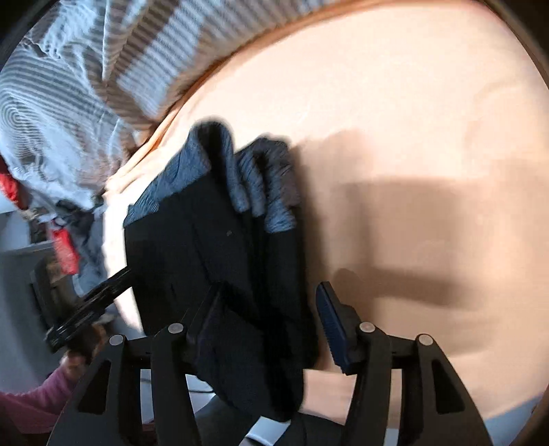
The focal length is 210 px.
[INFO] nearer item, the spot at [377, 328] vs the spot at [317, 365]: The spot at [377, 328].
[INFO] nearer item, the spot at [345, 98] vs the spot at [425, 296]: The spot at [425, 296].
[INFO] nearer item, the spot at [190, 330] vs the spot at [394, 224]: The spot at [190, 330].
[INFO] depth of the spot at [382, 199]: 0.127 metres.
